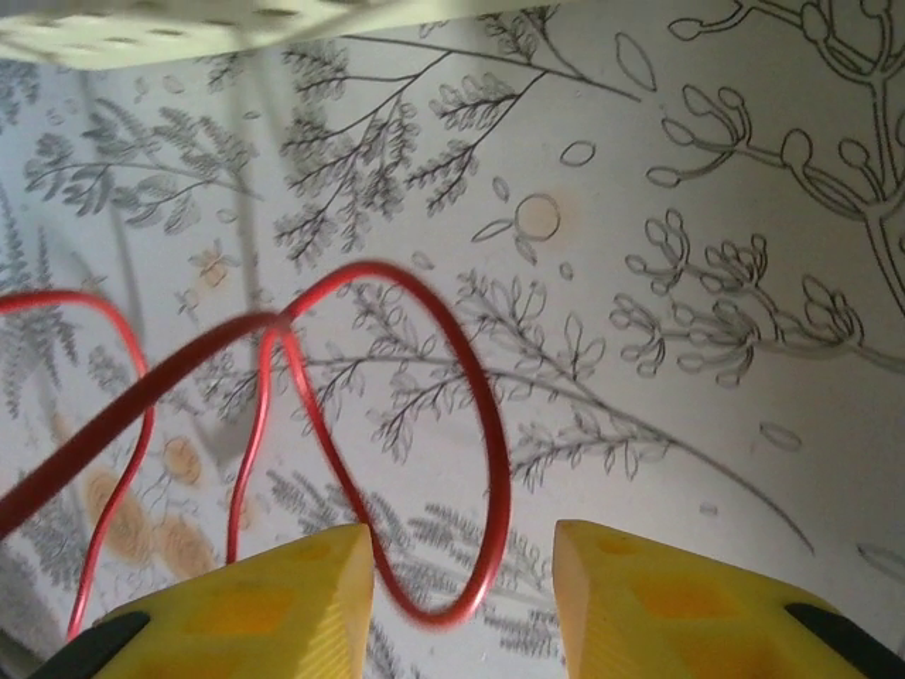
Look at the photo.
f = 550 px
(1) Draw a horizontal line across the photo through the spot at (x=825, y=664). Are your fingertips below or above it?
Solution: above
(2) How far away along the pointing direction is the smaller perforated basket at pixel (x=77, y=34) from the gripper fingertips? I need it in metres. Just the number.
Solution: 0.056
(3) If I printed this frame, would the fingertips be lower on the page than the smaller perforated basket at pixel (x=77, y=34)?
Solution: yes
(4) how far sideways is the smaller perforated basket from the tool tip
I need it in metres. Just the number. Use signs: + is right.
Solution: -0.077
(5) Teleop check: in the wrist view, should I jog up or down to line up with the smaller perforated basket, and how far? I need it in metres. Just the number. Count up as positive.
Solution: 0.081
